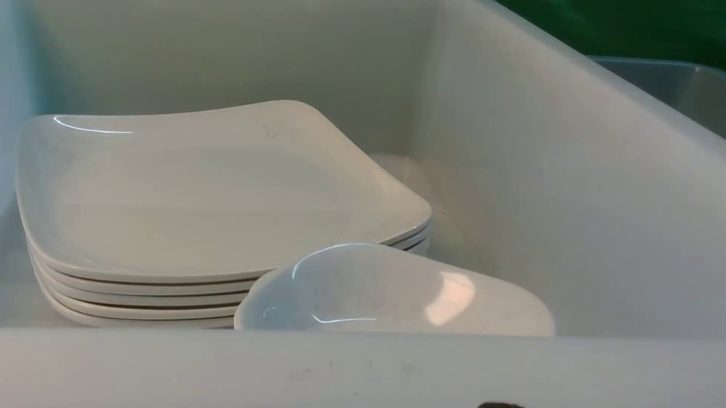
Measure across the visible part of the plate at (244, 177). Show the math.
Actual span ~ 23.6 cm
Edges: (19, 206), (399, 182)
Span in the image = sqrt((399 - 19)**2 + (206 - 182)**2) = 381 px
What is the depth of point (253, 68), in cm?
58.0
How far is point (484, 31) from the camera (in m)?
0.480
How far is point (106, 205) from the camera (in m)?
0.417
